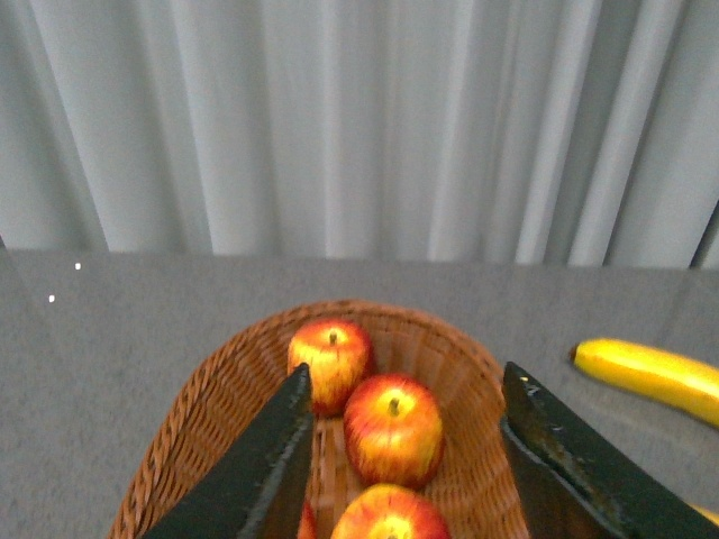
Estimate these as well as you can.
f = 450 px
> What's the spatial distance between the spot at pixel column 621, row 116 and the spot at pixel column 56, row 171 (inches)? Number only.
29.2
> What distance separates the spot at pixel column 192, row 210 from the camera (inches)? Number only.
25.3
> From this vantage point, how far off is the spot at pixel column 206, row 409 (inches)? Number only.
12.6
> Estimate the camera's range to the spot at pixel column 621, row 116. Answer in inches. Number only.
20.0
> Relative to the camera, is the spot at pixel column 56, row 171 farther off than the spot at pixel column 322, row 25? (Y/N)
Y
